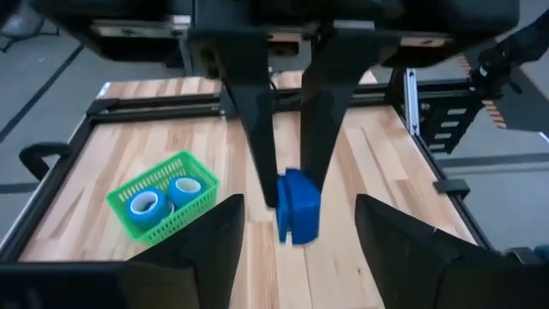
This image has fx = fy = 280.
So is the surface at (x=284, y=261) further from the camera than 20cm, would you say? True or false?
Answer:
True.
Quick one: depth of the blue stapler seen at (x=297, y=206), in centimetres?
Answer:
Around 10.1cm.
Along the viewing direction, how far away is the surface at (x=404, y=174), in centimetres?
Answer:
Around 53.6cm.
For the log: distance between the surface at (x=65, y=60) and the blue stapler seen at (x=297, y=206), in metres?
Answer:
Around 3.386m.
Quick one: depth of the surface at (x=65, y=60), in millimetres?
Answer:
Around 2641mm.
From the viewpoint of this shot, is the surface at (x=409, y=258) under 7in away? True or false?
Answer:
True.
